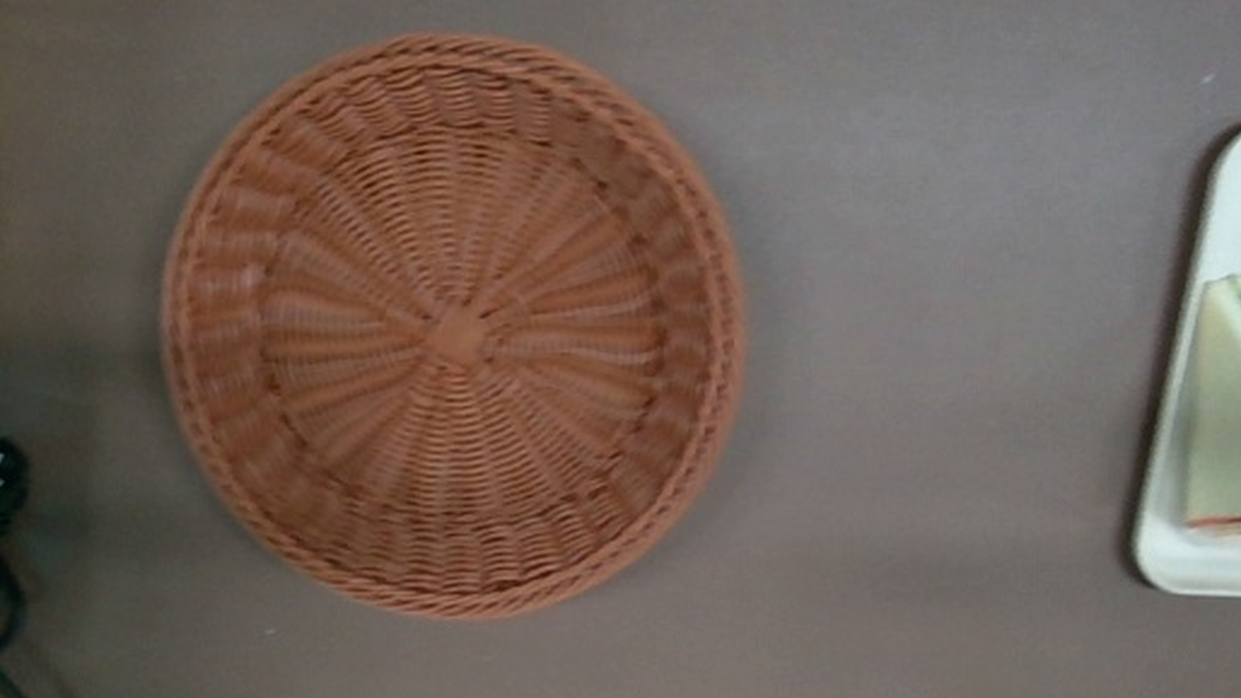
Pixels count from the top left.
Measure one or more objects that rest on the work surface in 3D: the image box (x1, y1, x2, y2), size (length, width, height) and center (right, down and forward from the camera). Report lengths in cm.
1. round wicker basket: [164, 34, 744, 618], [28.2, 28.2, 5.9], [-8.6, -0.5, 49.4] cm

